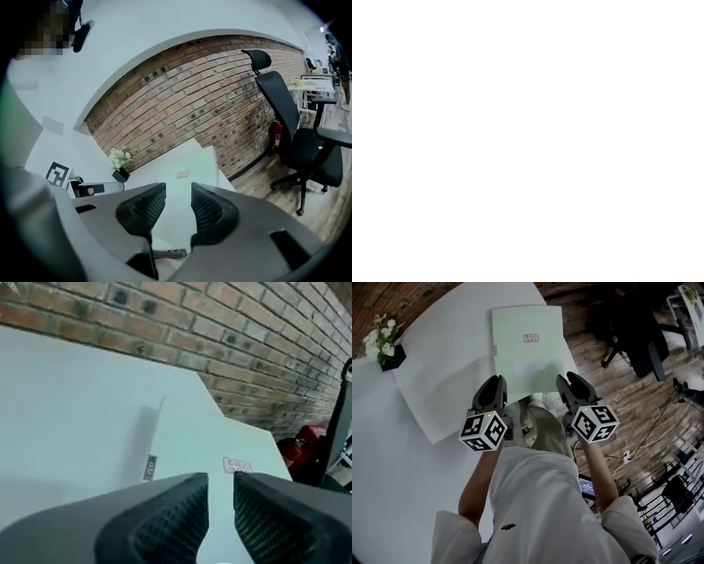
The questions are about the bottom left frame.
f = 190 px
Question: how much farther is pixel <180, 300> compared to the sheet at <195, 438>
Give it in cm. Just the number.
Answer: 15.8

Question: What's the range from the camera to pixel <330, 365> (cm)? Just the number.
Answer: 91.0

Question: Work out how far pixel <303, 337> is from the camera's viewpoint. Give it in cm. Just the number.
Answer: 69.7

Question: Determine the distance from pixel <205, 376> to the sheet at <195, 438>. Give it in cm. Just the number.
Answer: 43.5

Question: depth of pixel <301, 395>
Give it in cm. Just the number.
Answer: 102.2

Question: Which is the closer of the two, pixel <205, 376> or pixel <266, 285>?
Answer: pixel <266, 285>

Question: Checking: how far is pixel <255, 425> from my camera right now (cm)? Just the number.
Answer: 106.4

